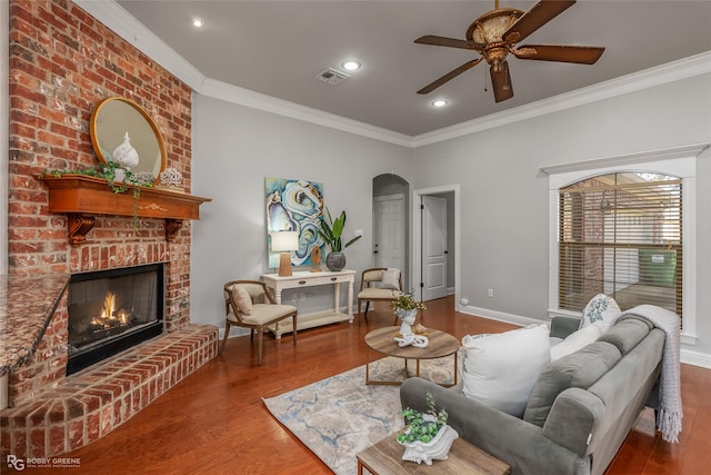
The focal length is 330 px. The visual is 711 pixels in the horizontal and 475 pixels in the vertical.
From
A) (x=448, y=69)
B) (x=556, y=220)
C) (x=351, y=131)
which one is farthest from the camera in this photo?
(x=351, y=131)

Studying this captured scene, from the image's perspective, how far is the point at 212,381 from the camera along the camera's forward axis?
2.87 metres

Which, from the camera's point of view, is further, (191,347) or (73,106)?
(191,347)

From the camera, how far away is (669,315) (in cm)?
207

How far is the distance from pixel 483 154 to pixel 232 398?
14.8 ft

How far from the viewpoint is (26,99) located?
6.55 ft

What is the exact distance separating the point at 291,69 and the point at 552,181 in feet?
11.3

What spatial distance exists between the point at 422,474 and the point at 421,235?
16.5 ft

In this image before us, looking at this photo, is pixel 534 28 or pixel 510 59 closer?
pixel 534 28

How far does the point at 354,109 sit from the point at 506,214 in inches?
103

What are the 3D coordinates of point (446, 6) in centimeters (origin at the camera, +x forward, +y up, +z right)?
(250, 175, 69)

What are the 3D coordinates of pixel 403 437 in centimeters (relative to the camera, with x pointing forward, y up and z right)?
(128, -78, 19)

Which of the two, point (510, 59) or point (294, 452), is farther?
point (510, 59)

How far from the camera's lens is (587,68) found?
3387mm

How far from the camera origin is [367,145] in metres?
5.39

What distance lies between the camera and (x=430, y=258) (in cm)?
627

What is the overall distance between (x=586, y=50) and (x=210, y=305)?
4.12 metres

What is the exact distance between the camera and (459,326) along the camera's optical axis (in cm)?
455

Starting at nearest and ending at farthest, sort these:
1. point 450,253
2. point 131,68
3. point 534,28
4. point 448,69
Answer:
point 534,28 → point 131,68 → point 448,69 → point 450,253

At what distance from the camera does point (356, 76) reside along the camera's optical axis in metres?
3.61

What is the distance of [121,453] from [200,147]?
294 centimetres

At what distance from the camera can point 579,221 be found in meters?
4.03

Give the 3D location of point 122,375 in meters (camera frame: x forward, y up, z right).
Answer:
(2.37, -0.99, -1.67)
